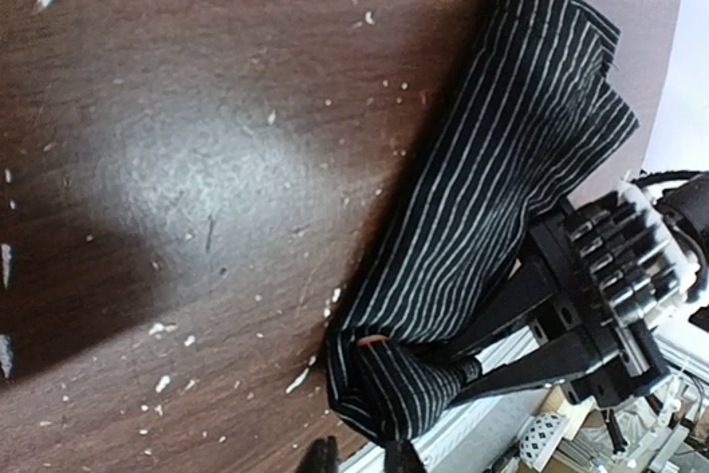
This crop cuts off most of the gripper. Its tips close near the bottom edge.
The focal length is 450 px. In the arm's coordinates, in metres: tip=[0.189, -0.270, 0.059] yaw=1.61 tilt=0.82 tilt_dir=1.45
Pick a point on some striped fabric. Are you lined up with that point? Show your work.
Striped fabric: pixel (534, 118)
Where the gripper would land if lowered straight down: (228, 334)
Offset right in the image ≈ 0.118 m
Offset up in the image ≈ 0.044 m
Image right, in the arm's axes = (cos(yaw), sin(yaw)) = (cos(1.61), sin(1.61)) = (-0.039, 0.999)
Image up, in the arm's axes = (-sin(yaw), cos(yaw)) = (-0.999, -0.039)
Move = offset right · image right + offset up · image up = 0.118 · (-0.039, 0.999) + 0.044 · (-0.999, -0.039) = (-0.049, 0.116) m
Target = tip + move = (0.189, -0.270) + (-0.049, 0.116) = (0.140, -0.154) m
Length of the move = √((-0.049)² + 0.116²) = 0.126 m
Lined up (within 0.02 m)? 0.126 ≥ 0.02, so no
